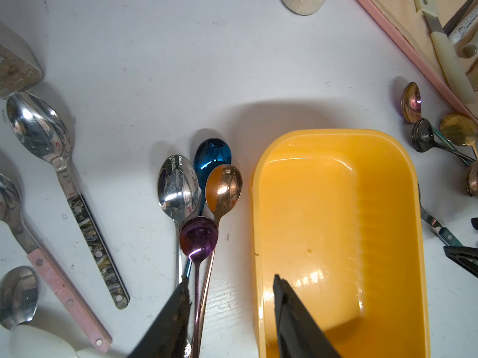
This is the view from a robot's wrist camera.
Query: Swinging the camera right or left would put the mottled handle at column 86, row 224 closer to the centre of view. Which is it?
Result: left
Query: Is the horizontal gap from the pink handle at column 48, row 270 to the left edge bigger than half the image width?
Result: no
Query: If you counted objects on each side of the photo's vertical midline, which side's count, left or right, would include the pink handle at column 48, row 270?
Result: left
